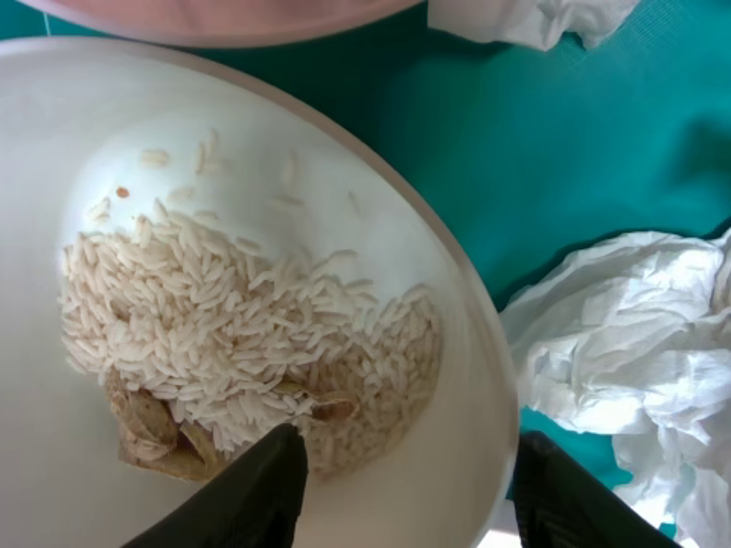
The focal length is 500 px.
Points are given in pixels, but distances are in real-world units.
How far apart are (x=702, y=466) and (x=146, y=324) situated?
0.406ft

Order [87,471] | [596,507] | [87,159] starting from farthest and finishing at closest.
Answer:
[87,471]
[87,159]
[596,507]

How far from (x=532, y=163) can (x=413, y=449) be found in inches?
2.83

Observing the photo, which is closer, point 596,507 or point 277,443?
point 596,507

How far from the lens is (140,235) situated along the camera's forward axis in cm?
11.7

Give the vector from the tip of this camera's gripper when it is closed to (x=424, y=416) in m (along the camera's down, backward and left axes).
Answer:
(0.000, -0.023, -0.006)

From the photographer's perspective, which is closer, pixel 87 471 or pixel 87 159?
pixel 87 159

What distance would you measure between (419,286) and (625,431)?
5.7 centimetres

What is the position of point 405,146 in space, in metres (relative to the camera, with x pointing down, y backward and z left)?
(-0.028, -0.108, -0.009)

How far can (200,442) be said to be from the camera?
12.6 cm

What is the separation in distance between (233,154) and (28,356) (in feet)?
0.222

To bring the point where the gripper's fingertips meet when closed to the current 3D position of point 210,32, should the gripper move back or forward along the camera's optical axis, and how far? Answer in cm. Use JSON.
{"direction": "back", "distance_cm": 3.4}

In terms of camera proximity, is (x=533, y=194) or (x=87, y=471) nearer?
(x=533, y=194)

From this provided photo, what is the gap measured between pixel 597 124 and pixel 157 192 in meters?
0.096

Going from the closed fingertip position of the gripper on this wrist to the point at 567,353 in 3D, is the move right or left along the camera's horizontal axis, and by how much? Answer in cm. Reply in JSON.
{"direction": "right", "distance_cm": 3.4}

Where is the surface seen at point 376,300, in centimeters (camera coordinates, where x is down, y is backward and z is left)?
(0.6, -11.6, -0.3)

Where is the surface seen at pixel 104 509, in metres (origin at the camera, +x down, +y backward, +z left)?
(0.058, -0.127, 0.064)

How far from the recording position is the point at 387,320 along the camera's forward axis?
116 mm

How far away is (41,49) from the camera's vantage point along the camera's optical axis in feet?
0.218

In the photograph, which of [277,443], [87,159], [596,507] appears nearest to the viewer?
[596,507]

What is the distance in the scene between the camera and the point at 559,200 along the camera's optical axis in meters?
0.106

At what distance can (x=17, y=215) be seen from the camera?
0.349 feet

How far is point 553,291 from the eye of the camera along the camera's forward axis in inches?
4.25

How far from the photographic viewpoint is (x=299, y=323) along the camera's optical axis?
11.8 centimetres

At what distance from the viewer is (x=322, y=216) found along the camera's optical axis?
11.0 centimetres

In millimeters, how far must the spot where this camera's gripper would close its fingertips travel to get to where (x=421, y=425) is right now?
24
